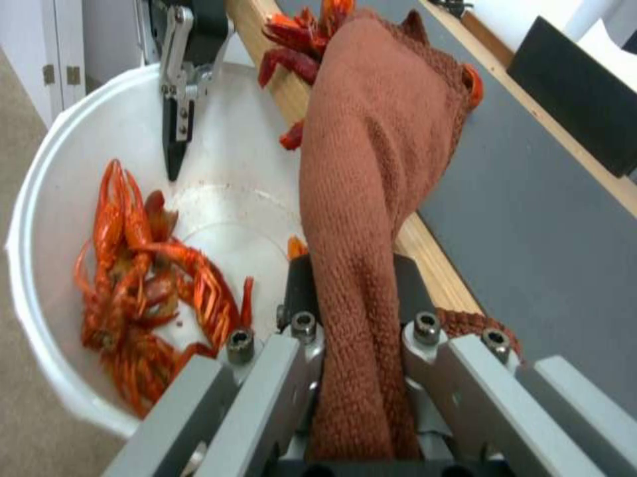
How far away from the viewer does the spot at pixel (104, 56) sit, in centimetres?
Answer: 112.4 centimetres
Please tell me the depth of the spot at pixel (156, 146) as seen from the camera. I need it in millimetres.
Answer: 265 millimetres
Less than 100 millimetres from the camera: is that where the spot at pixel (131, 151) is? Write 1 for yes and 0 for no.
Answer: 0
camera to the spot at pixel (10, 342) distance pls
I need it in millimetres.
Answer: 671 millimetres
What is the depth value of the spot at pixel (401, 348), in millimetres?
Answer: 95 millimetres
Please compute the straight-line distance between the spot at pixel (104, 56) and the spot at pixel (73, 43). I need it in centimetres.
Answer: 19.9 centimetres
